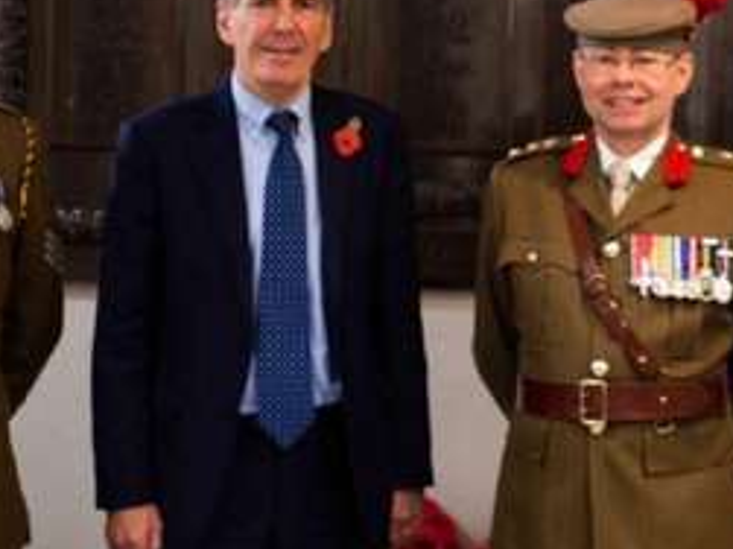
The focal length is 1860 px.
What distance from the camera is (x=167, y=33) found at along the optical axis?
4.50 m

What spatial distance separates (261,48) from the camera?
2.85 m

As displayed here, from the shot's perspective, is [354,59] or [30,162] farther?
[354,59]

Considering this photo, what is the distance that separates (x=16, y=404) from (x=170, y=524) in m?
0.64

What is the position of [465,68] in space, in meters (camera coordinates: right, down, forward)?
(0.23, -0.47, 4.29)

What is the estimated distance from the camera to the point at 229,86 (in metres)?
2.97

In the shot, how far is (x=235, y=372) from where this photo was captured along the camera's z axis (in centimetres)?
283

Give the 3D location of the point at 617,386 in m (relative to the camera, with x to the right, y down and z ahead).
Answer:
(0.37, 0.17, 2.72)

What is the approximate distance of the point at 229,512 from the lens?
2847 mm

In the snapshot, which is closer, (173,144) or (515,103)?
(173,144)

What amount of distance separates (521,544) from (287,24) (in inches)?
33.7

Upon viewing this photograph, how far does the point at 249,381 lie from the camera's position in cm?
286

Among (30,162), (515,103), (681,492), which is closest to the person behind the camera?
(681,492)

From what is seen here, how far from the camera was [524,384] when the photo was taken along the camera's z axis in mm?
2854

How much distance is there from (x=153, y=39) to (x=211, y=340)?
5.96 feet

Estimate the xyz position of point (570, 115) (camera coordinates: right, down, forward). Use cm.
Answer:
(46, -36, 423)

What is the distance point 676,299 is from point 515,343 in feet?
1.09

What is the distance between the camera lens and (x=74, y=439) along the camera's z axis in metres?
4.69

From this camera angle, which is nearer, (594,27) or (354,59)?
(594,27)

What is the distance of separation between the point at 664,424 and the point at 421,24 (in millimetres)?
1815

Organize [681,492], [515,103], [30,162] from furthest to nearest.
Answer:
[515,103]
[30,162]
[681,492]

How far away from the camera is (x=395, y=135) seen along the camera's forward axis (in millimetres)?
2983

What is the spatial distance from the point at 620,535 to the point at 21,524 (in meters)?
1.09
